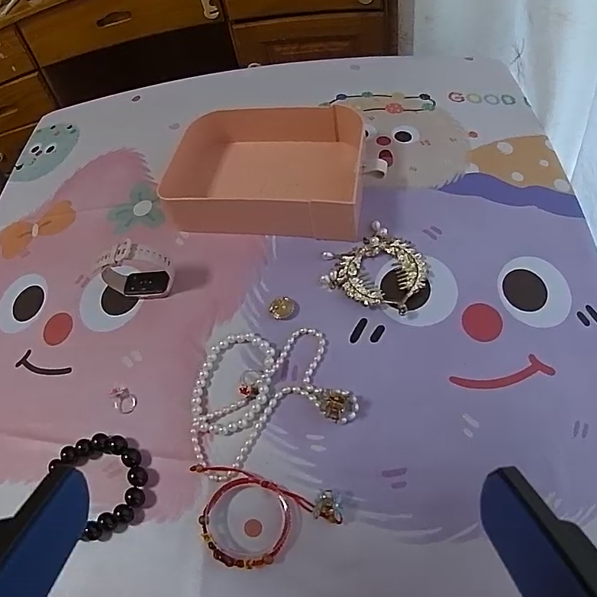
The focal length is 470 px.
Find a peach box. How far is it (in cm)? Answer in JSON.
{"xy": [255, 171], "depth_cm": 44.3}
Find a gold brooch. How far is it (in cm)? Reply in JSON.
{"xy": [349, 278], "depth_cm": 36.8}
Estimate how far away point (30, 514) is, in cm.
8.3
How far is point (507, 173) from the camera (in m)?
0.402
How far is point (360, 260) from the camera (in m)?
0.377
